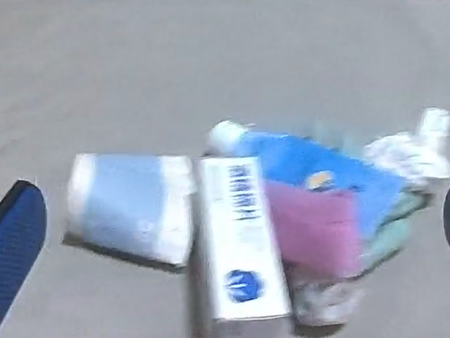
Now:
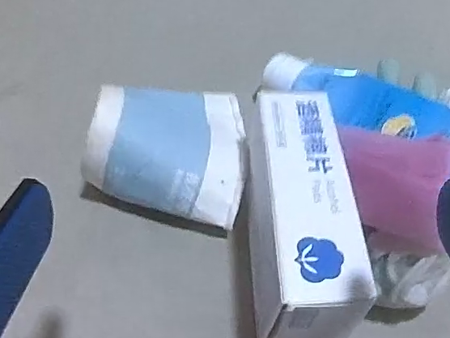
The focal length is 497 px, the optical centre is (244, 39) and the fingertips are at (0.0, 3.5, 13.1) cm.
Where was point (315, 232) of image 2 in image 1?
[242, 265]
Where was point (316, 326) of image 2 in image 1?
[245, 335]
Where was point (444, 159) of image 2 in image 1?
[346, 210]
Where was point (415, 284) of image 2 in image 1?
[329, 305]
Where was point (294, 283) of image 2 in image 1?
[224, 303]
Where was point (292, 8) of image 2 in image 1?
[240, 74]
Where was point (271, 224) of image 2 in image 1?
[207, 261]
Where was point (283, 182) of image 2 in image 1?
[218, 229]
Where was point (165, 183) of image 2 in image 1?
[130, 231]
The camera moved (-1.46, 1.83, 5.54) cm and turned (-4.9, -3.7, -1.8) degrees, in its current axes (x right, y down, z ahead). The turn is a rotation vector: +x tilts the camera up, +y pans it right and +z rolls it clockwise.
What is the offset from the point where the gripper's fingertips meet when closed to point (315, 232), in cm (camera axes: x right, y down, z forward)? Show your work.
In image 1: (242, 265)
Lens distortion: too large to triangulate
Depth by eye ≈ 16.0 cm
Right of the camera ≈ 2.4 cm
Down from the camera ≈ 6.6 cm
From the fingertips = (right, down, depth) - fingertips = (2.4, 6.6, 16.0) - (0.0, 3.5, 13.1) = (2.4, 3.1, 2.9) cm
If I closed now, would that point be between the fingertips? no
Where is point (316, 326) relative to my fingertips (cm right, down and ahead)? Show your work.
In image 1: (245, 335)
Lens distortion: too large to triangulate
Depth by eye ≈ 14.6 cm
Right of the camera ≈ 2.4 cm
Down from the camera ≈ 9.6 cm
From the fingertips = (right, down, depth) - fingertips = (2.4, 9.6, 14.6) - (0.0, 3.5, 13.1) = (2.4, 6.1, 1.5) cm
If I closed now, would that point be between the fingertips? no
